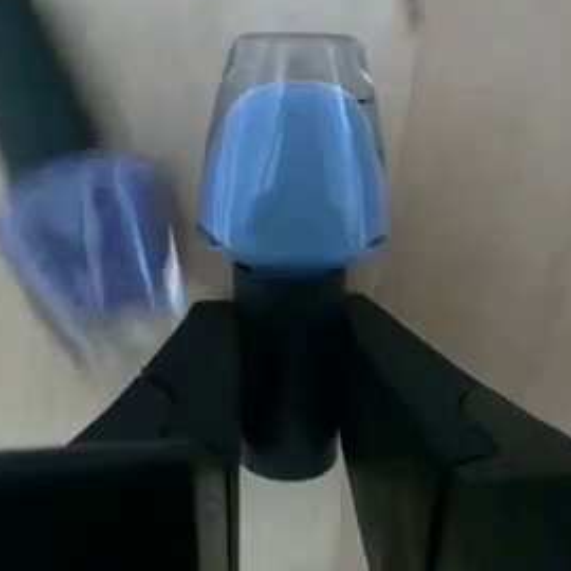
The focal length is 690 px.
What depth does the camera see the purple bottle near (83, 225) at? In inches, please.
4.0

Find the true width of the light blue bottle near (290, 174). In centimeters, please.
2.1

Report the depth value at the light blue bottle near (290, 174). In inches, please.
3.1

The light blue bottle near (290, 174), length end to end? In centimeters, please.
3.1

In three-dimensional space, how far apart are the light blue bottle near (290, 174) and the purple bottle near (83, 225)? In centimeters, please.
3.7

